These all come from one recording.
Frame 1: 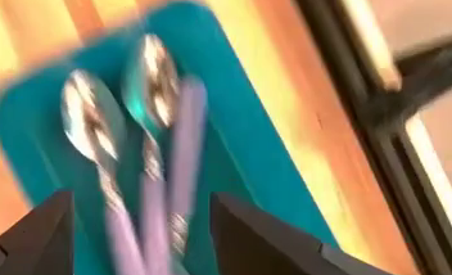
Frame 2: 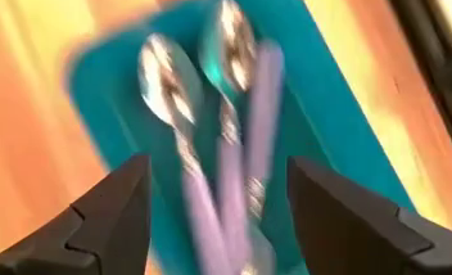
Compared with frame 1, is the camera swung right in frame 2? no
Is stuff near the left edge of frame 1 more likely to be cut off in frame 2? no
